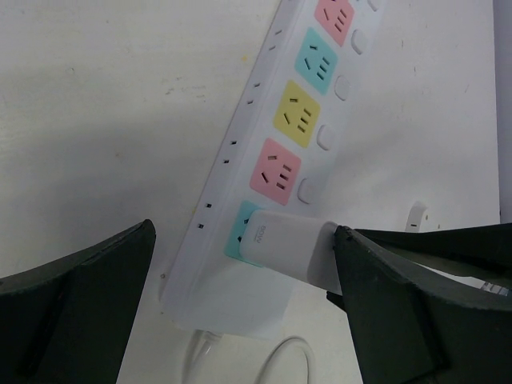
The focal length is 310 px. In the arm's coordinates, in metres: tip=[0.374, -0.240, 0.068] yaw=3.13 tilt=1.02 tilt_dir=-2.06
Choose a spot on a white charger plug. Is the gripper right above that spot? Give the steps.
White charger plug: at (290, 244)
Spot straight below the gripper: (210, 224)
Error right in the picture ≈ 0.021 m
Error up in the picture ≈ -0.007 m
Picture right, in the arm's axes = (cos(yaw), sin(yaw)) = (cos(3.13), sin(3.13)) = (-1.000, 0.012)
Picture up, in the arm's axes = (-sin(yaw), cos(yaw)) = (-0.012, -1.000)
Move = error right * picture right + error up * picture up = 0.021 * (-1.000, 0.012) + (-0.007) * (-0.012, -1.000) = (-0.021, 0.007) m
New position = tip + move = (0.374, -0.240) + (-0.021, 0.007) = (0.353, -0.233) m
Distance to move = sqrt((-0.021)^2 + 0.007^2) = 0.022 m
Lined up (within 0.02 m)? 0.022 >= 0.02, so no
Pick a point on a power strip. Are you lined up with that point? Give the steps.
Power strip: at (280, 147)
Spot straight below the gripper: (210, 224)
Error right in the picture ≈ 0.046 m
Error up in the picture ≈ 0.047 m
Picture right, in the arm's axes = (cos(yaw), sin(yaw)) = (cos(3.13), sin(3.13)) = (-1.000, 0.012)
Picture up, in the arm's axes = (-sin(yaw), cos(yaw)) = (-0.012, -1.000)
Move = error right * picture right + error up * picture up = 0.046 * (-1.000, 0.012) + 0.047 * (-0.012, -1.000) = (-0.047, -0.046) m
New position = tip + move = (0.374, -0.240) + (-0.047, -0.046) = (0.327, -0.286) m
Distance to move = sqrt((-0.047)^2 + (-0.046)^2) = 0.066 m
Lined up (within 0.02 m)? 0.066 >= 0.02, so no
